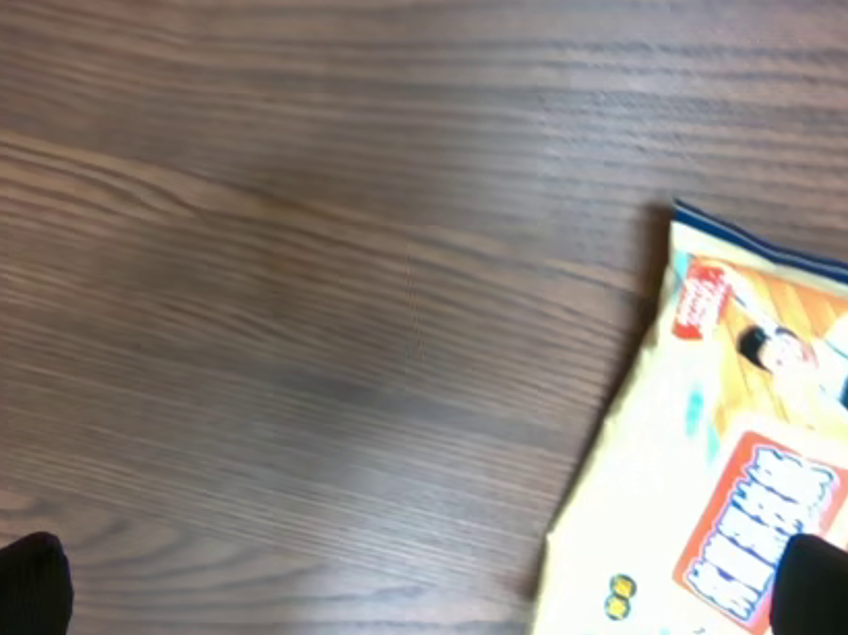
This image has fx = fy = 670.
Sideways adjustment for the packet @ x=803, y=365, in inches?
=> 5.7 right
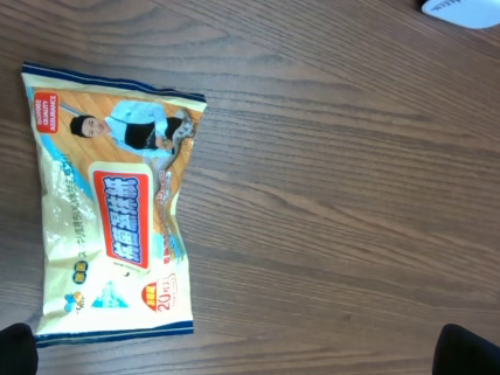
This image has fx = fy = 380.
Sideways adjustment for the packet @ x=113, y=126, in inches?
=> 3.3 left
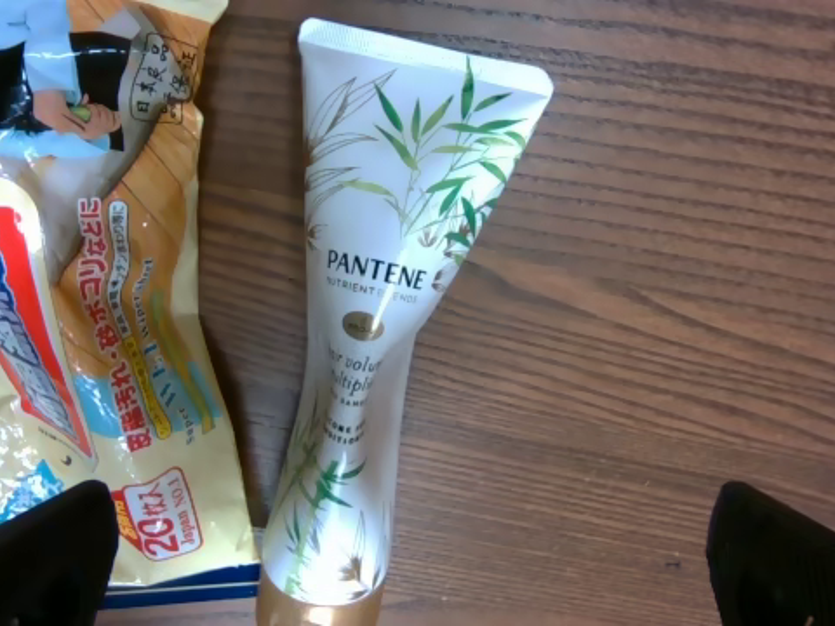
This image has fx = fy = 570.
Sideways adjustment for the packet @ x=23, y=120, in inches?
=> 3.7 left
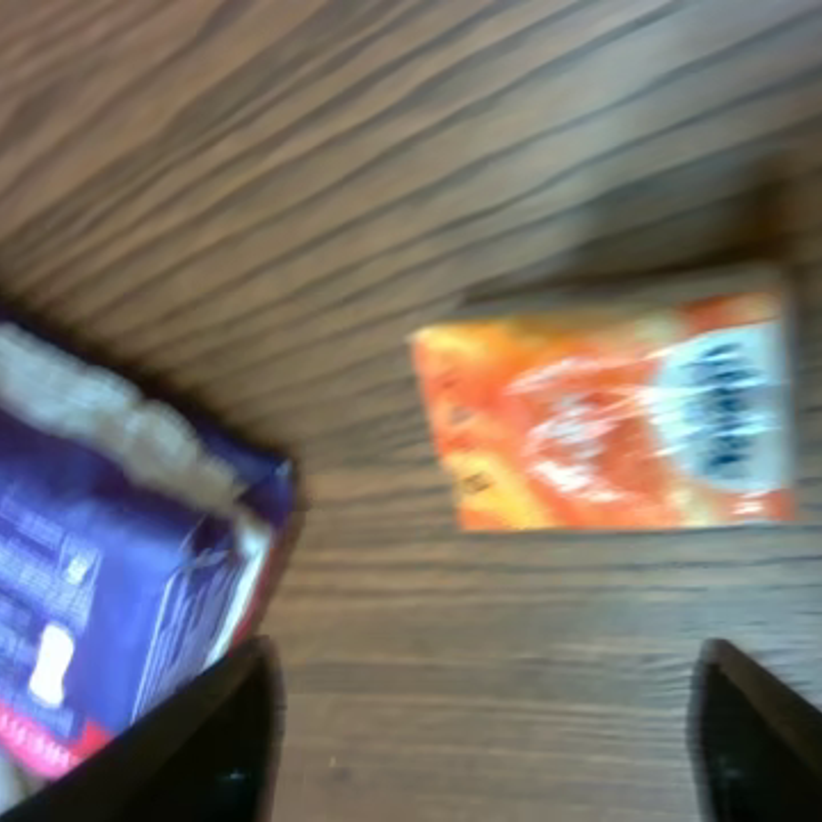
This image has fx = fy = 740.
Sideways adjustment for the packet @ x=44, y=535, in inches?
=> 4.3 left
